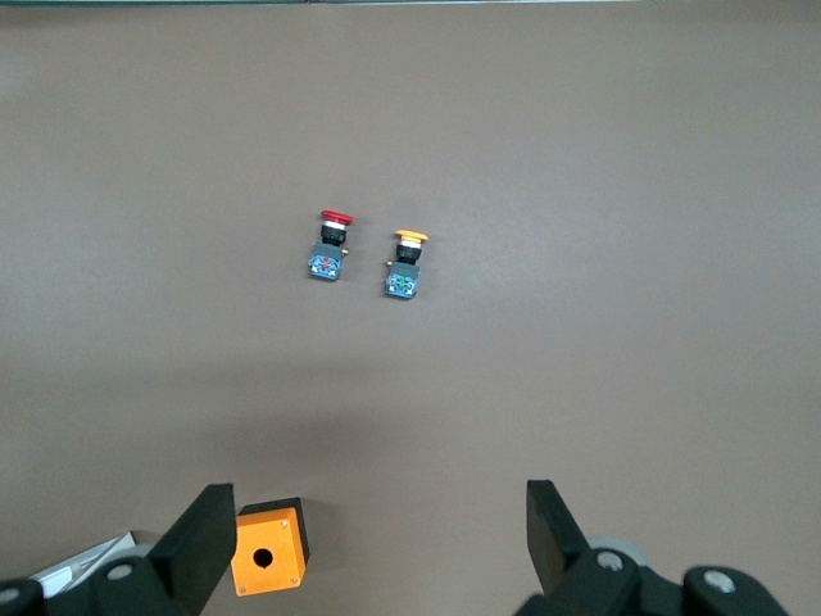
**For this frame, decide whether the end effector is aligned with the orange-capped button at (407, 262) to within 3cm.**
Nope.

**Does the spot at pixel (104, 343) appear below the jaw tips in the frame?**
Nope.

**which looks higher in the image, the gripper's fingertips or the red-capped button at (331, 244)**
The red-capped button at (331, 244).

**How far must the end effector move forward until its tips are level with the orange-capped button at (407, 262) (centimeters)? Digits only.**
43.0

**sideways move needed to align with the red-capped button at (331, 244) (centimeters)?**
8.0 to the left

